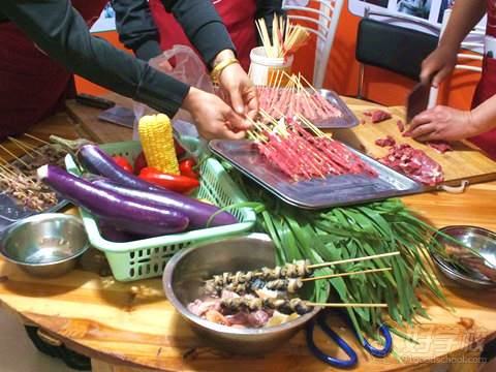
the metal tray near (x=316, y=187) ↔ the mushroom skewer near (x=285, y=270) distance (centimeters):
19.4
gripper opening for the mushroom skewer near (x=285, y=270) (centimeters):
1.8
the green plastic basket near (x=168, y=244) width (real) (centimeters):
24.1
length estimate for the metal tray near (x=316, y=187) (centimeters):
34.0
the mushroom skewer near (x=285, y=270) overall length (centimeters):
27.1
